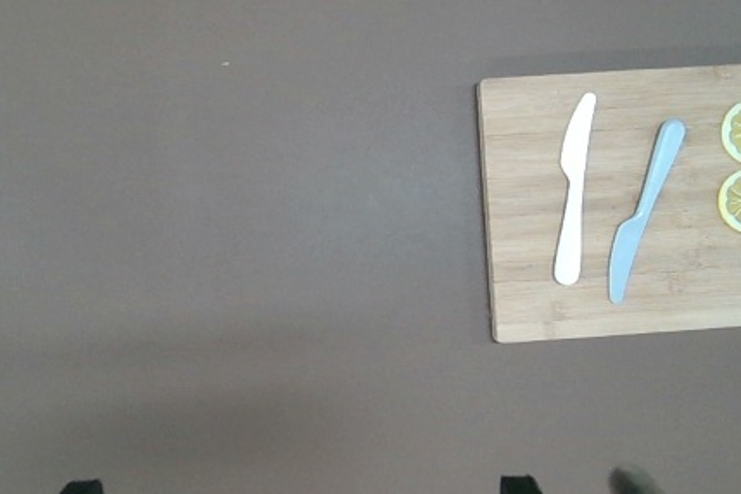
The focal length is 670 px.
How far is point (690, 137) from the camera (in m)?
0.60
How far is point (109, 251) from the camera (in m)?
0.60
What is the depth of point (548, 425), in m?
0.61
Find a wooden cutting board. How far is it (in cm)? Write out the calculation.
Pixel: (705, 275)
Opposite edges: (656, 70), (671, 329)
Apparent span = √((671 − 656)² + (329 − 70)²) = 259 px
Real span ≈ 23.5 cm
Distance = focal length × real span / apparent span = 670 × 23.5 / 259 = 60.8 cm
